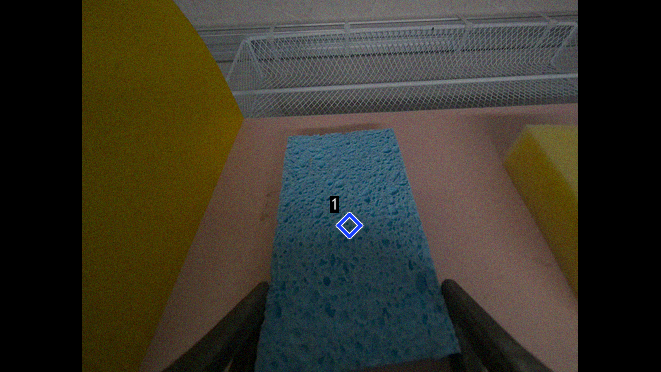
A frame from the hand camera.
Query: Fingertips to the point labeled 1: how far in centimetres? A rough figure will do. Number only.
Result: 3
